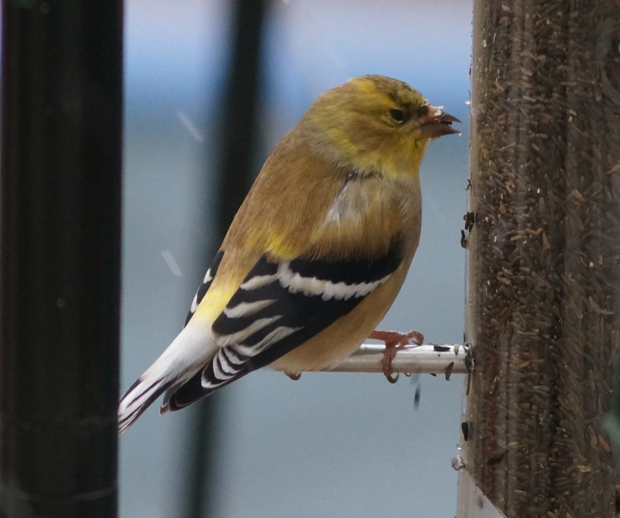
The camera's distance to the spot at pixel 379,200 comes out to 34.1 cm.
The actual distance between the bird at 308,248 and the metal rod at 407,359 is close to 4.0 cm.
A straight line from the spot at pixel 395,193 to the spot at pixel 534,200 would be 5.3 cm long.
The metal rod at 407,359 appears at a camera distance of 32.1 cm.
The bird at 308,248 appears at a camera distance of 33.2 cm.
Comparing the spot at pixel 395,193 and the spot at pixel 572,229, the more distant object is the spot at pixel 395,193.
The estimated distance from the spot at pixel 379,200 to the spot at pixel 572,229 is 6.3 cm.
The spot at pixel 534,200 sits 30.2 cm from the camera.
